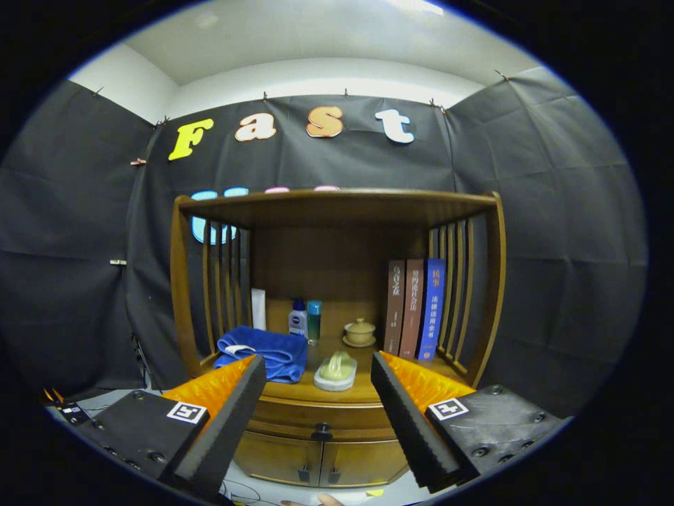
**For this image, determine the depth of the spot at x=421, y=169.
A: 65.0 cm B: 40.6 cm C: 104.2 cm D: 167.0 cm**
C

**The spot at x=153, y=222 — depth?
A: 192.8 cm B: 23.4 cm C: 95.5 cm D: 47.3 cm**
C

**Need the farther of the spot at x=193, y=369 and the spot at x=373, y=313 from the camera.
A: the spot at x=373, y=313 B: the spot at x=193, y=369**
A

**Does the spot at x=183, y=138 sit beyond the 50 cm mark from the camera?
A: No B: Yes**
B

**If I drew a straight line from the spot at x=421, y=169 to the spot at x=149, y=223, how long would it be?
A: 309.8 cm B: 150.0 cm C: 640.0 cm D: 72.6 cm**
B

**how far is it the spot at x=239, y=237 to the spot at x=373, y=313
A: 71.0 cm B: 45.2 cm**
B

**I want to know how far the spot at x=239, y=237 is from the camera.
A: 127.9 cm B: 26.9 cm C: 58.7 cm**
C

